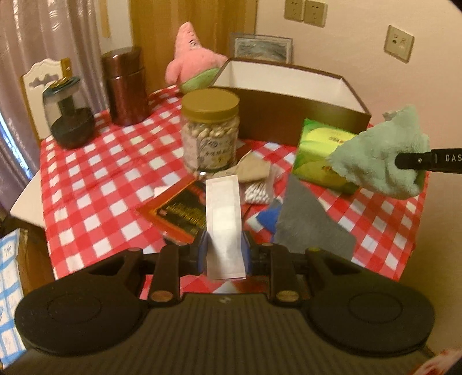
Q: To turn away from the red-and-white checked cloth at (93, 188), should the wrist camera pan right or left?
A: right
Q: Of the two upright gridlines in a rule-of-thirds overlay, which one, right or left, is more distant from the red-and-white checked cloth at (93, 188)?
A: right
